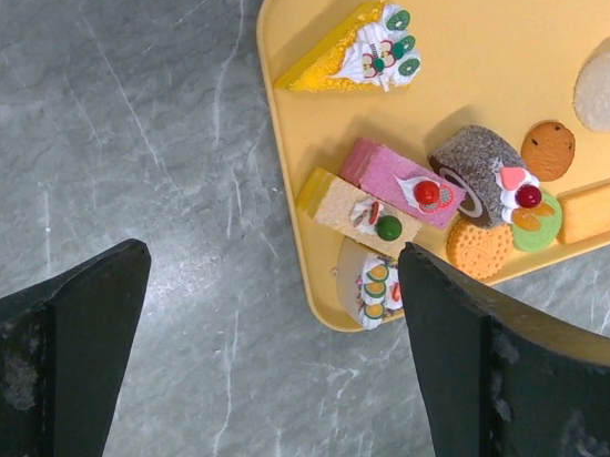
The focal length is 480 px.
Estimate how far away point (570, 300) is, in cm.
38.1
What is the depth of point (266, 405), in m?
0.325
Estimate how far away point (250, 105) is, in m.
0.273
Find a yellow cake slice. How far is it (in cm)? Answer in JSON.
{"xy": [362, 58], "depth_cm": 24.2}
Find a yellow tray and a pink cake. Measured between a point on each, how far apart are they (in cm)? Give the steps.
Yellow tray: at (515, 1), depth ~ 30.1 cm
Pink cake: at (404, 184), depth ~ 27.1 cm
Offset across the image ~ 14.0 cm
Depth offset = 30.1 - 27.1 = 3.0 cm
Straight-line distance = sqrt(offset across the image**2 + depth offset**2) = sqrt(14.0**2 + 3.0**2) = 14.3 cm
